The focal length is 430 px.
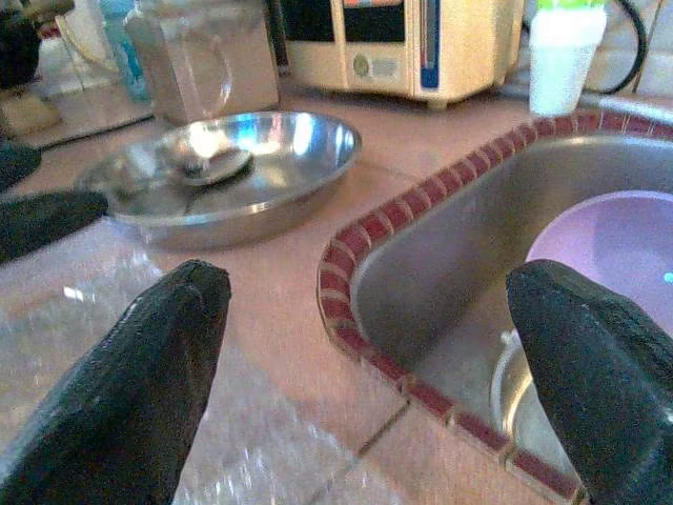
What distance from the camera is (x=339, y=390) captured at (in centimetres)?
15.2

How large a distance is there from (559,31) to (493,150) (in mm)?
109

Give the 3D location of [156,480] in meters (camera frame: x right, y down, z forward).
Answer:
(-0.028, 0.036, 0.065)

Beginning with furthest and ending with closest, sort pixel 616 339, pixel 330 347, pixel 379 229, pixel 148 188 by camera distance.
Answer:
1. pixel 148 188
2. pixel 379 229
3. pixel 330 347
4. pixel 616 339

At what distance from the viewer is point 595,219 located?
1.072 feet

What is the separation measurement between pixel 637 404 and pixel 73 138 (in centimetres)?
55.4

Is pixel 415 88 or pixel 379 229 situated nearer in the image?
pixel 379 229

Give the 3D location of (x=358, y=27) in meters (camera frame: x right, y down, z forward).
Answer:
(0.020, -0.205, 0.394)

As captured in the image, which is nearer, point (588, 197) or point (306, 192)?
point (306, 192)

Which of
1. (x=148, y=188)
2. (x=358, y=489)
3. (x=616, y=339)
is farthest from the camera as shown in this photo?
(x=148, y=188)

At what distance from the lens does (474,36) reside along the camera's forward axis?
0.356 m

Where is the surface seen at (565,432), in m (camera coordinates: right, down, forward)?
(0.043, 0.035, 0.078)

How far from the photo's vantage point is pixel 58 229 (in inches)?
7.74

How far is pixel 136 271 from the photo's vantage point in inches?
9.04

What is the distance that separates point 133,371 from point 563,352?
0.243ft

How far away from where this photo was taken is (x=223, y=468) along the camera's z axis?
13.0cm

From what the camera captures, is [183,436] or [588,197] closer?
[183,436]

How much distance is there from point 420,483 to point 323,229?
0.503 feet

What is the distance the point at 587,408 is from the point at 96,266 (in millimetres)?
246

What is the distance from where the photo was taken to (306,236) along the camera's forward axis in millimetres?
244

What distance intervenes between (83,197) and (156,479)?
7.12 inches

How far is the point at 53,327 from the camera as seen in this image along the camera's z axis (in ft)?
0.645

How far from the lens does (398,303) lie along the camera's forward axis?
0.269m
